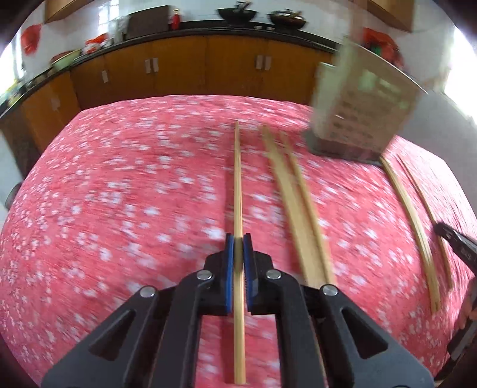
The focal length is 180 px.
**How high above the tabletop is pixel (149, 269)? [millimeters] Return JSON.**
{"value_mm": 0}

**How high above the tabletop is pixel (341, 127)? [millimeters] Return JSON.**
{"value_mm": 43}

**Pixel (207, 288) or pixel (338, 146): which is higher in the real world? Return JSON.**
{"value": "pixel (207, 288)"}

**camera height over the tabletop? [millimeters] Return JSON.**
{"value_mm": 124}

